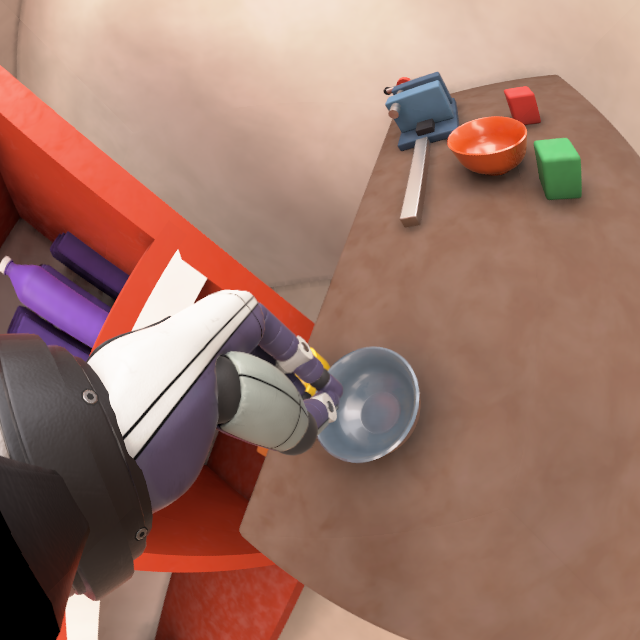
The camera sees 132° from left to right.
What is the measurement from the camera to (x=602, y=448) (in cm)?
11.1

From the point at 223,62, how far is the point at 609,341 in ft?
3.74

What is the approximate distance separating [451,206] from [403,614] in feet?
1.48

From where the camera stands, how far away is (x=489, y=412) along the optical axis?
18.8 cm

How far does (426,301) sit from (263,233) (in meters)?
1.38

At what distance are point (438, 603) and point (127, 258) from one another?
712mm

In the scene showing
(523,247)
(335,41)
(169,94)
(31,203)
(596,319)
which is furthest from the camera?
(169,94)

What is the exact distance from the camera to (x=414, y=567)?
0.15 metres

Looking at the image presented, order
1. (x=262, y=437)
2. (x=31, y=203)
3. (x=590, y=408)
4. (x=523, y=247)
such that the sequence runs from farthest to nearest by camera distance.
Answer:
1. (x=31, y=203)
2. (x=523, y=247)
3. (x=590, y=408)
4. (x=262, y=437)

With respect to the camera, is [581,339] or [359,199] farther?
[359,199]

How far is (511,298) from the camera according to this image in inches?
8.64

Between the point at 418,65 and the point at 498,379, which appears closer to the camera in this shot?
the point at 498,379

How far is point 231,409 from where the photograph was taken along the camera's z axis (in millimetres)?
78

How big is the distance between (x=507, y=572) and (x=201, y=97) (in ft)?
4.43

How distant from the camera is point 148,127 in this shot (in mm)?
913

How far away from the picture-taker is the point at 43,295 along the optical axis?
338 mm

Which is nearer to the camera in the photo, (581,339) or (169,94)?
(581,339)

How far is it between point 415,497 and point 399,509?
0.02 metres

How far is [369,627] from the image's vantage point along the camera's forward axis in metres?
0.56

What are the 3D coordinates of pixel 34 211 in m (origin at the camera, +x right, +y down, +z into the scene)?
(-0.758, -0.288, 0.412)

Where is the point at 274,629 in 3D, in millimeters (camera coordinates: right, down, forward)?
(-146, 996, 478)

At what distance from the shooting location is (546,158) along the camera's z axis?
18.8 centimetres

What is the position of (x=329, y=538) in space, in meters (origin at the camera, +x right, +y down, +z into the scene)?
(0.009, 0.206, 0.205)
